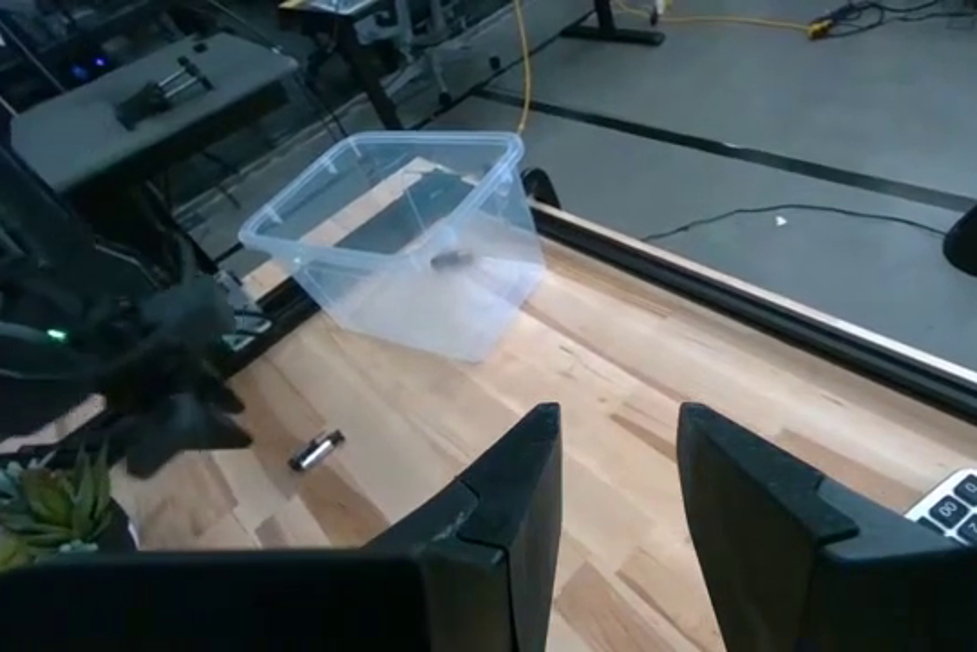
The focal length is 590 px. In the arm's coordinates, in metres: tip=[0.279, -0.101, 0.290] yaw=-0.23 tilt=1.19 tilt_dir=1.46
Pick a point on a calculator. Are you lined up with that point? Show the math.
Calculator: pixel (972, 508)
Going straight down, the gripper lands: below the image
Gap right in the image ≈ 0.154 m
Gap up in the image ≈ 0.112 m
Image right, in the arm's axes = (cos(yaw), sin(yaw)) = (cos(-0.23), sin(-0.23)) = (0.974, -0.228)
Image up, in the arm's axes = (-sin(yaw), cos(yaw)) = (0.228, 0.974)
Move = gap right × image right + gap up × image up = 0.154 × (0.974, -0.228) + 0.112 × (0.228, 0.974) = (0.176, 0.074) m
Target = tip + move = (0.279, -0.101) + (0.176, 0.074) = (0.455, -0.027) m
Distance to move = √(0.176² + 0.074²) = 0.191 m
Lined up (within 0.02 m)? 0.191 ≥ 0.02, so no
